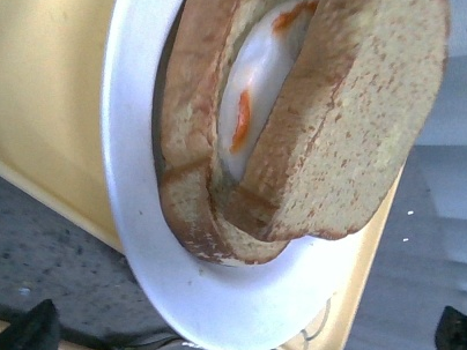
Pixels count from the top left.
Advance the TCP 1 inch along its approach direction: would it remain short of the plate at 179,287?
Yes.

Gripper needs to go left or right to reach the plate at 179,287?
Left.

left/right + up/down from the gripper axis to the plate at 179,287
Left 1.9 cm, then down 3.6 cm.

